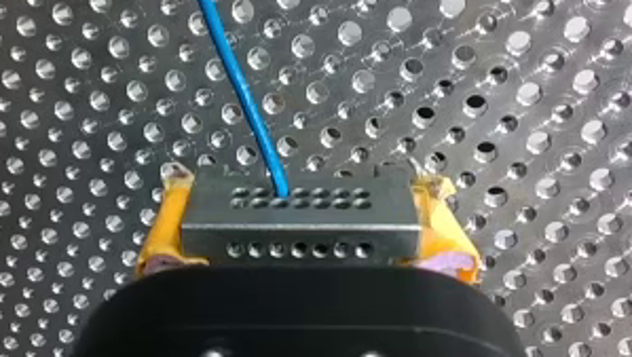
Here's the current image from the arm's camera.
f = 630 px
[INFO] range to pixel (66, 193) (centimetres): 31.5
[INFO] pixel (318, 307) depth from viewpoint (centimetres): 8.2
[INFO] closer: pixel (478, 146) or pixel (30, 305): pixel (478, 146)
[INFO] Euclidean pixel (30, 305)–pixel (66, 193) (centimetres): 7.7
